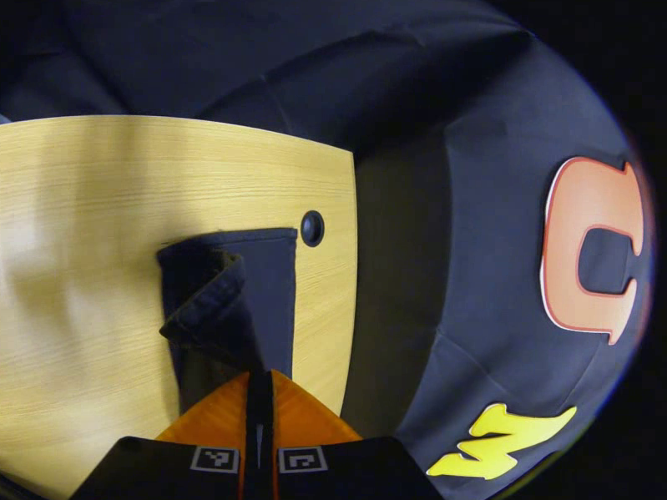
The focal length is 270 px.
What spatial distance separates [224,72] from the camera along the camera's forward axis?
0.372 metres

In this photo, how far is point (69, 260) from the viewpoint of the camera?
0.129 m

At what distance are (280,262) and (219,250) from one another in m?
0.097

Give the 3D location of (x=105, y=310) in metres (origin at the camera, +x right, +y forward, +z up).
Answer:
(-0.184, 0.155, -0.056)

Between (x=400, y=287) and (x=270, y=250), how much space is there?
0.752ft

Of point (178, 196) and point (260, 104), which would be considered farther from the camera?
point (260, 104)

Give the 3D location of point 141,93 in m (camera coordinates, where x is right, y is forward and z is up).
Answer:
(-0.377, 0.372, 0.405)

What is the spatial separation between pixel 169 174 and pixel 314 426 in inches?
9.57

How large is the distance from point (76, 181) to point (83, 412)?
24.4cm

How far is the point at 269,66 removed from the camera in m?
0.368

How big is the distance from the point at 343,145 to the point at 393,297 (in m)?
0.311

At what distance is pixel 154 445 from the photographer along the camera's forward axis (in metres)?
0.046

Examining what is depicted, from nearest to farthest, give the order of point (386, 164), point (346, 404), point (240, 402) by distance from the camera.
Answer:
1. point (240, 402)
2. point (386, 164)
3. point (346, 404)

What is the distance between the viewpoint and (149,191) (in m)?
0.186

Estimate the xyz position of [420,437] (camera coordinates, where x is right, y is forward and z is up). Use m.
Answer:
(0.218, 0.409, -0.428)

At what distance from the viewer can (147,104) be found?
407 millimetres

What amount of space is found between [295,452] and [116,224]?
0.219m

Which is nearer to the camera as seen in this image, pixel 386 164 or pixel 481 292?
pixel 481 292

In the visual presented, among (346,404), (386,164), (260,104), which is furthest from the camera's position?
(346,404)

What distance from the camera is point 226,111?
47.9cm

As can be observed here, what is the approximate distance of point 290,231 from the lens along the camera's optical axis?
1.082 feet

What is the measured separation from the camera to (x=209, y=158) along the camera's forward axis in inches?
9.22
